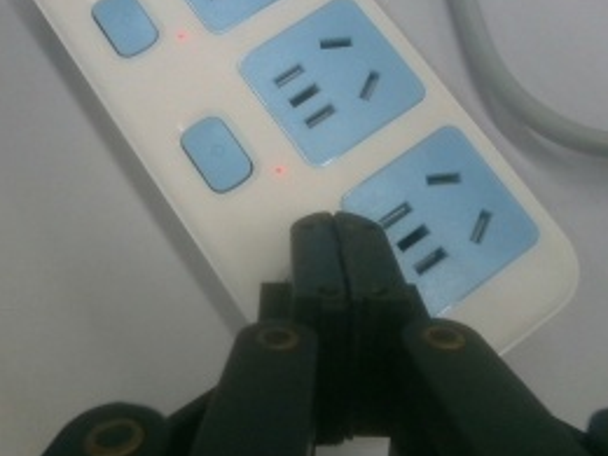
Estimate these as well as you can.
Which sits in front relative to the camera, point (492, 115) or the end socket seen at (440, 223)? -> end socket seen at (440, 223)
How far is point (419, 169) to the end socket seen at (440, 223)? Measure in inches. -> 0.5
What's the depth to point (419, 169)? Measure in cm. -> 12.0
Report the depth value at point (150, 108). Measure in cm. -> 12.1
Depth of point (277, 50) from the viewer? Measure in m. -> 0.124
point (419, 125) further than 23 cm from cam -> no
